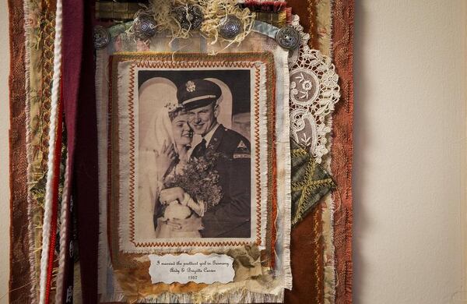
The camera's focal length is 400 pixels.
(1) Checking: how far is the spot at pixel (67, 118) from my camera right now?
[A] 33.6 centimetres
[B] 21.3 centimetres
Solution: [A] 33.6 centimetres
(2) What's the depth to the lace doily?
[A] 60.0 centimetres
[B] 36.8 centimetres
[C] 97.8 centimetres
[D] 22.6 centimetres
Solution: [B] 36.8 centimetres
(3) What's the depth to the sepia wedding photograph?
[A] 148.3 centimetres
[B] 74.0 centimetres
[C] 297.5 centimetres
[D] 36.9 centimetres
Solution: [D] 36.9 centimetres
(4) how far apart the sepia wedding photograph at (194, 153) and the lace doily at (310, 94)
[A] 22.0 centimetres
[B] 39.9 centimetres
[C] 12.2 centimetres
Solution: [C] 12.2 centimetres
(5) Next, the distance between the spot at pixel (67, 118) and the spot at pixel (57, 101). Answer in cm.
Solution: 1.8 centimetres.
